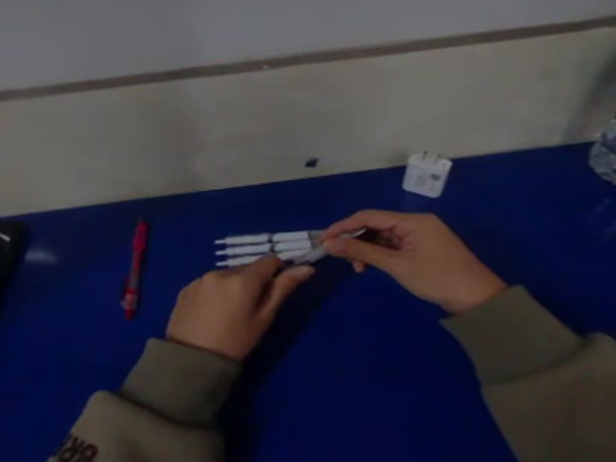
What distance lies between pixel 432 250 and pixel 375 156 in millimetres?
230

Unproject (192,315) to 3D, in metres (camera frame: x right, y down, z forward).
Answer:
(-0.084, 0.079, 0.359)

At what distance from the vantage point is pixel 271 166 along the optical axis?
0.55 meters

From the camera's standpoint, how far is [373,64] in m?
0.46

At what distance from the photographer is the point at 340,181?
566 mm

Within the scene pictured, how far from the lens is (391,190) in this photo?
556 millimetres

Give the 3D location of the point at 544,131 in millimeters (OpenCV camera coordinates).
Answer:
(271, -154, 574)

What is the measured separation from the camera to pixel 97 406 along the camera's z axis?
0.32 metres

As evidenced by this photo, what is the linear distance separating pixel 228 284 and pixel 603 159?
430mm

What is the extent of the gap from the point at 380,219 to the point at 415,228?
28mm

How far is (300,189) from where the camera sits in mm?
552

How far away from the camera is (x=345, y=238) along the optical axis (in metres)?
0.38

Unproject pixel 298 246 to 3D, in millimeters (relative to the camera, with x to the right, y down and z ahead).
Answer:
(-10, 18, 473)

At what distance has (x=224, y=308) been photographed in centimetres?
34.8

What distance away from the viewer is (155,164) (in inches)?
20.54
